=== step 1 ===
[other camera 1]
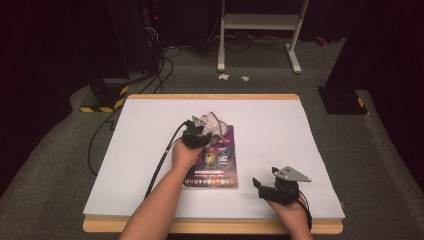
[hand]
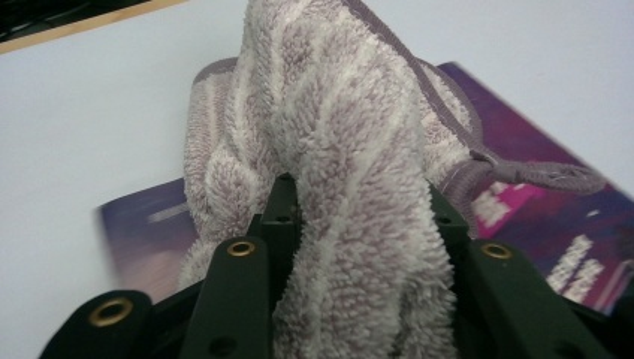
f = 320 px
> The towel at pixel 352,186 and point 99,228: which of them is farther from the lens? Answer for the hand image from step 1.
Point 99,228.
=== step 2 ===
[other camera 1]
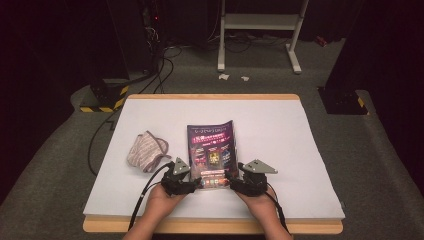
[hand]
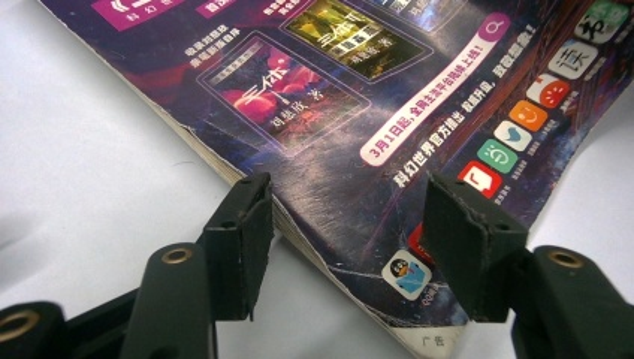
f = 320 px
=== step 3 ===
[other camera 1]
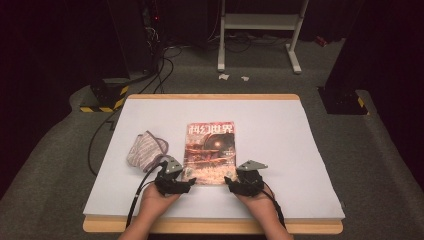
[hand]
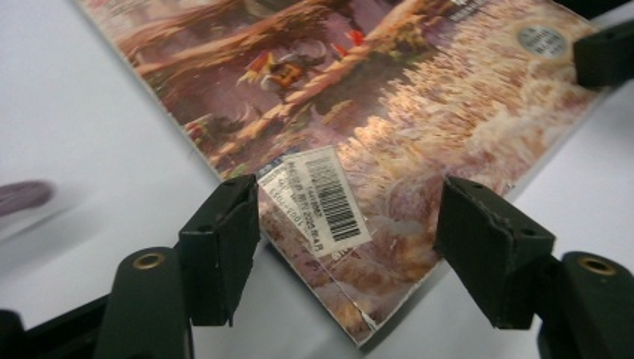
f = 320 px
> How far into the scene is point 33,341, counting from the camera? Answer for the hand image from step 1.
11.2cm.
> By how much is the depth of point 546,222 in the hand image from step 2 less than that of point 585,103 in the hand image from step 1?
5.7cm.
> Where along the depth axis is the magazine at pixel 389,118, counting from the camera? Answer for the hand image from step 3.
13.7cm.
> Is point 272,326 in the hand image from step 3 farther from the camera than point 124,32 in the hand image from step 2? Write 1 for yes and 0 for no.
0
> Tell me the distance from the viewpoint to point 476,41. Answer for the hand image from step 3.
15.9cm.
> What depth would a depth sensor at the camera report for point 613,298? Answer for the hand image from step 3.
5.3cm.
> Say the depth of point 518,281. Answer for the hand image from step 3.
6.6cm.
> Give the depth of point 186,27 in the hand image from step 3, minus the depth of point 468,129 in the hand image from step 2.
3.0cm.
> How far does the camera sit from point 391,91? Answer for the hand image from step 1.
8.1cm.
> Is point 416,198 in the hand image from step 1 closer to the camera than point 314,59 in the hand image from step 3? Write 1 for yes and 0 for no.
1
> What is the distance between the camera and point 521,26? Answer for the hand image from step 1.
21.0cm.
